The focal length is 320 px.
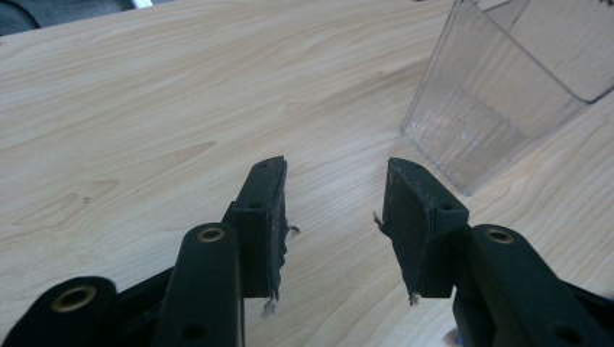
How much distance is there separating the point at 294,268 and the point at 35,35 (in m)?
0.310

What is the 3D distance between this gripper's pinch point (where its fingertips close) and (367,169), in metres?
0.134

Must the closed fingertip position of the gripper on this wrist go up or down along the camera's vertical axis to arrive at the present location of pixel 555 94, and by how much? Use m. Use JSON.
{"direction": "up", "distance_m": 0.047}

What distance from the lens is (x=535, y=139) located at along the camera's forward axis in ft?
0.574

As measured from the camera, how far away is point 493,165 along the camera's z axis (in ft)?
0.678

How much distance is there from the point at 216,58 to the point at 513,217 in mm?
282

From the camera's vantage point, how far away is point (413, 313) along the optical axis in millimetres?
189

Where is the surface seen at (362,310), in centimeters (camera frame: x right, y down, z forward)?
(3.3, 8.2, 18.7)

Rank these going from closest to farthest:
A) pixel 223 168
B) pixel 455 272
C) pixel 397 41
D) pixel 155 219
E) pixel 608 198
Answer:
pixel 455 272, pixel 155 219, pixel 223 168, pixel 608 198, pixel 397 41

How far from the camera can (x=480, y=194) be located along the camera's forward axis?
0.241 meters

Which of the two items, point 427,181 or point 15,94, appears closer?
point 427,181

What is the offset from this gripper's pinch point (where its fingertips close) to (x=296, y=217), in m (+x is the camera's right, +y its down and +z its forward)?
(-0.017, 0.022, 0.102)

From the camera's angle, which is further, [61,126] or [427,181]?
[61,126]

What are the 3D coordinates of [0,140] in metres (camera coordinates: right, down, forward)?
(-0.216, -0.023, 0.221)

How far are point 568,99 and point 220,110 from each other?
0.225 m

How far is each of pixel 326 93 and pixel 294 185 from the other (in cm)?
10.1

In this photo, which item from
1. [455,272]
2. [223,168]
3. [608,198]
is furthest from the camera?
[608,198]

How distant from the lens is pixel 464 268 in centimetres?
7.4

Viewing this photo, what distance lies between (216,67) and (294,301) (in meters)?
0.213

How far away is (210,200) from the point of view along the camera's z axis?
0.216 meters

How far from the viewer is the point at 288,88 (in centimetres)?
28.1

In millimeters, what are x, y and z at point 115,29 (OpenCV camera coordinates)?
(-183, -138, 297)

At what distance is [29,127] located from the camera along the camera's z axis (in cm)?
22.9

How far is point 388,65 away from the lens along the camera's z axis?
1.024ft

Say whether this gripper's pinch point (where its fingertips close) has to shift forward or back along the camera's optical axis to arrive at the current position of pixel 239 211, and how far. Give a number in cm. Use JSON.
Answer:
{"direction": "back", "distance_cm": 3.9}

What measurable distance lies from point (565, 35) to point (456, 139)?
0.115 m

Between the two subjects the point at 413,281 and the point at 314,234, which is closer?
the point at 413,281
